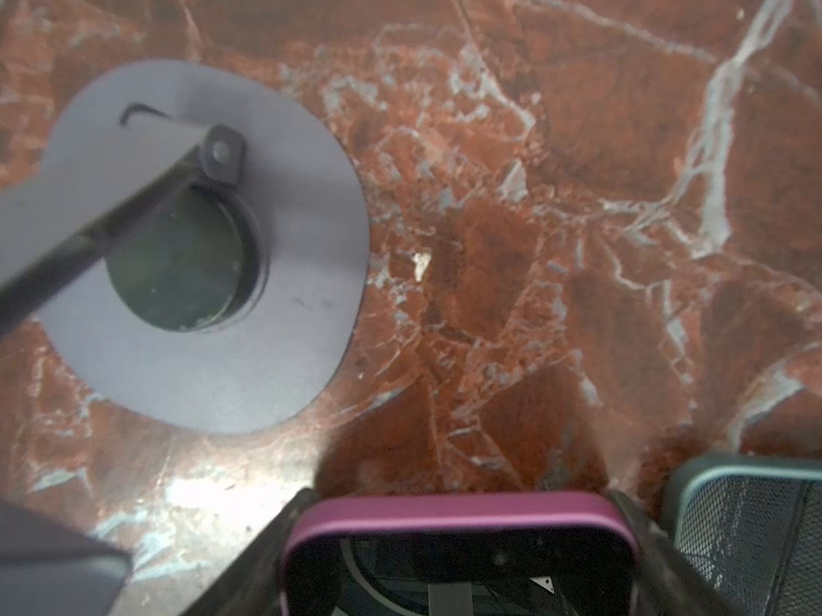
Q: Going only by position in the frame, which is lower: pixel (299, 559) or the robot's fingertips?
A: Pixel (299, 559)
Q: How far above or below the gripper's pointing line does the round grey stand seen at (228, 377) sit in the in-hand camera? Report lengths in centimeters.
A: 3 cm up
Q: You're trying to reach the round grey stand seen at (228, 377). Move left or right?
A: Left
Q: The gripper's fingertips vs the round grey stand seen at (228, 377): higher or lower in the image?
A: Lower
